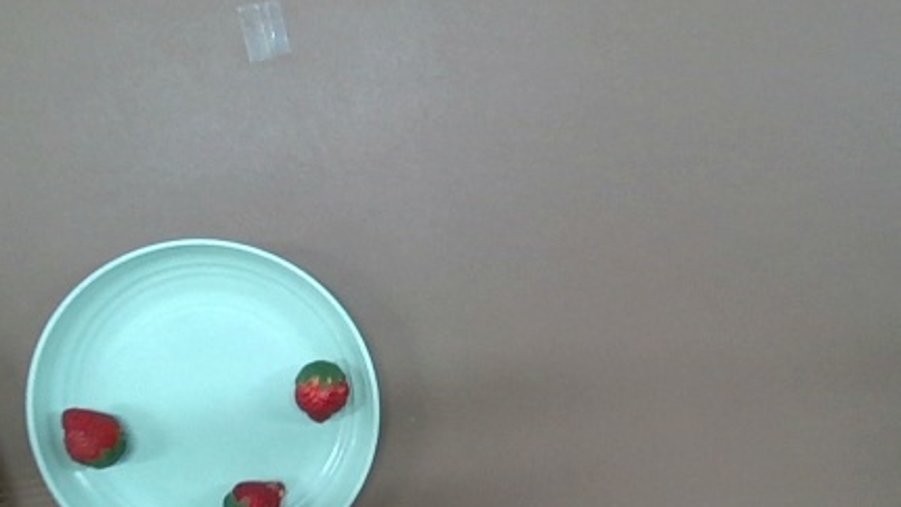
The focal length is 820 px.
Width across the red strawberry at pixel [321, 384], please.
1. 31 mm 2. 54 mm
1
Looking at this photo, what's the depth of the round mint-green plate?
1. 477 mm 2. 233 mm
1
